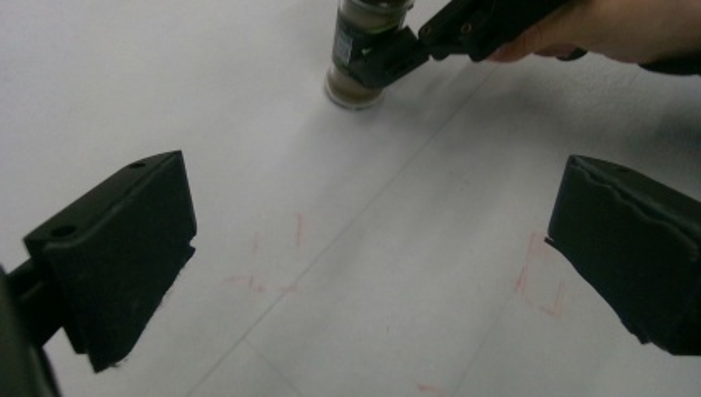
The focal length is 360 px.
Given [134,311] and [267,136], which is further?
[267,136]

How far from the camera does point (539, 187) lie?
0.234 m

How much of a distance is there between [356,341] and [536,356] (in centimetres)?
9.4

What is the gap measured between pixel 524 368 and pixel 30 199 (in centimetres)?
26.6

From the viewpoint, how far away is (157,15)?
0.256 m

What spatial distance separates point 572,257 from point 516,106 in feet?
0.695

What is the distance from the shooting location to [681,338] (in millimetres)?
61

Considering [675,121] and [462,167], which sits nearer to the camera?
[462,167]

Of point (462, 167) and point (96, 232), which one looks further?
point (462, 167)

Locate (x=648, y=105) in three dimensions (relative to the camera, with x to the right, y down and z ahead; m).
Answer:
(0.243, -0.076, 0.290)

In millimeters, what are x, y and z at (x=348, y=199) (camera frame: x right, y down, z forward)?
(-2, 0, 209)

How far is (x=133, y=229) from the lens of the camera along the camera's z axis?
6.6 centimetres

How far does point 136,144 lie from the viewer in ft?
0.674

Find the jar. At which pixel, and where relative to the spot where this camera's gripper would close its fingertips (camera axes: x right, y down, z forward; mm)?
(356,75), offset (-1, -68, 103)

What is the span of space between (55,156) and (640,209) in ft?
0.829

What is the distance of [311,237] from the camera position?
195 mm

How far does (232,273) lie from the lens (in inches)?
7.07

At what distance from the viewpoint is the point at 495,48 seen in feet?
0.568
